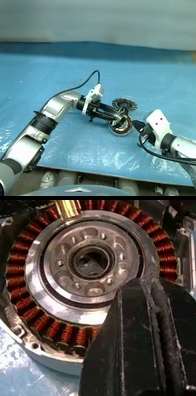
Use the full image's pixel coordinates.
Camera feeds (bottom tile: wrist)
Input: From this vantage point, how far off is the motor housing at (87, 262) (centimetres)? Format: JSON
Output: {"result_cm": 15.3}
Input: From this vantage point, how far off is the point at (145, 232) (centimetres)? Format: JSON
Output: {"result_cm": 15.6}
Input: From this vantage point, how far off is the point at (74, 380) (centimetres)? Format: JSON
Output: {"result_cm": 15.9}
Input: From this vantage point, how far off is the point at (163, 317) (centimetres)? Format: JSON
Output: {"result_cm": 7.5}
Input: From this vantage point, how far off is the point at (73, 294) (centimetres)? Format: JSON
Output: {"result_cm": 14.5}
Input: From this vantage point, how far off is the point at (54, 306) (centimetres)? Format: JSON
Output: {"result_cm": 14.4}
